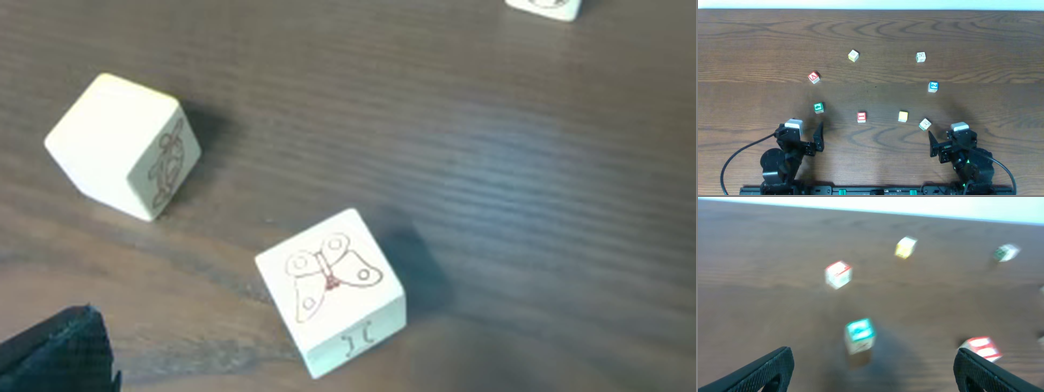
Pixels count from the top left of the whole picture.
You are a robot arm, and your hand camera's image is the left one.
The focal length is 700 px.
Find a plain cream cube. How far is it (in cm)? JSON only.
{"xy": [125, 143], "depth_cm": 20.1}
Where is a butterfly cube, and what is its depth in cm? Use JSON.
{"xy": [332, 290], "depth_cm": 18.1}
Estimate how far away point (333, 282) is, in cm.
18.2
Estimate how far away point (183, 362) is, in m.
0.197
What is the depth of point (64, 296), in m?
0.206
